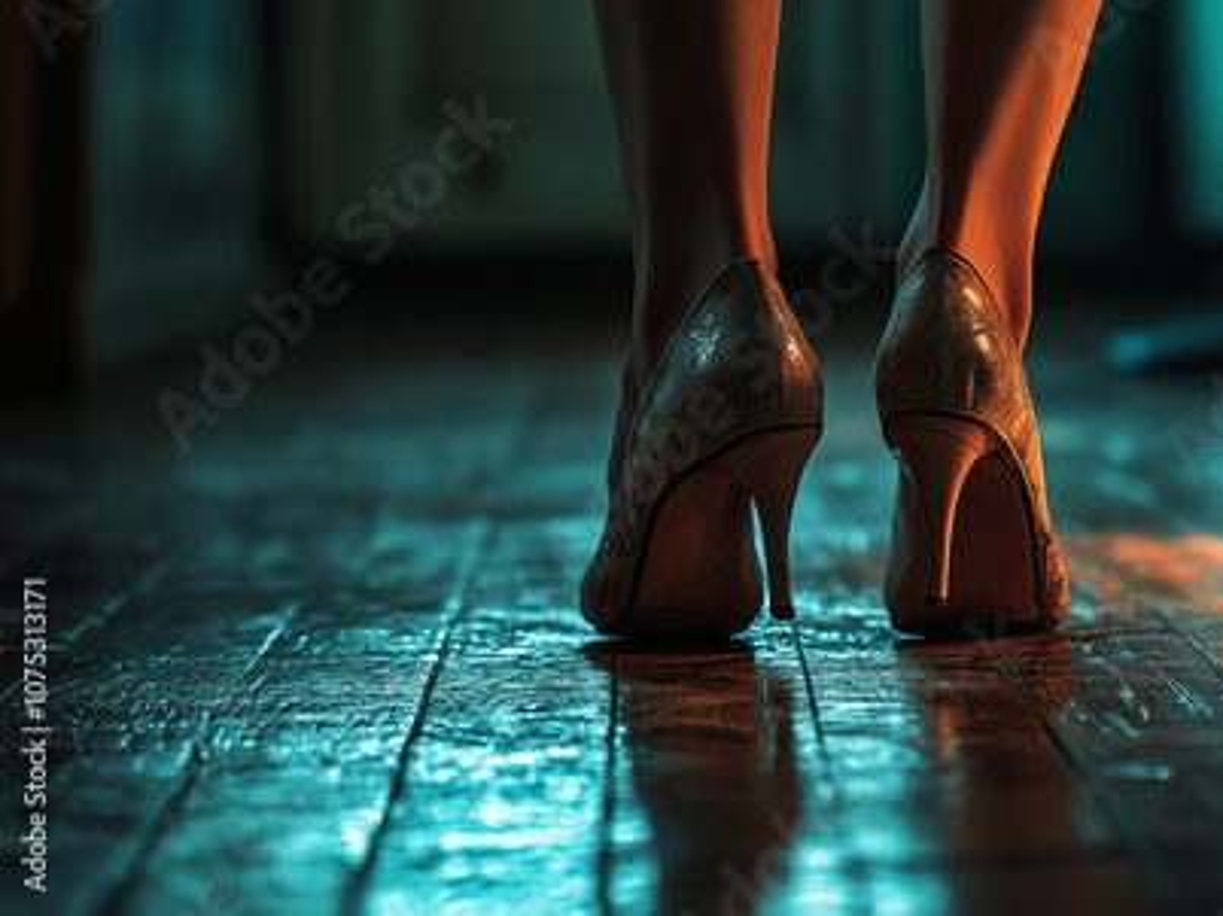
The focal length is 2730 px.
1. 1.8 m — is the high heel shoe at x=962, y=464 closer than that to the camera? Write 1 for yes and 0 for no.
1
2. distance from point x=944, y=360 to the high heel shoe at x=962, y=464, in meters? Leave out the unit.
0.044
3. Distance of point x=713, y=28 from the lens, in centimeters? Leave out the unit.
118.8
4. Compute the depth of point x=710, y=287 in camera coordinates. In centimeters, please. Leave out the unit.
117.3
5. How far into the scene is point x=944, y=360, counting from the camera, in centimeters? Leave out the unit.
113.9
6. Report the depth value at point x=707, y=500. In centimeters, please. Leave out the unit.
117.0
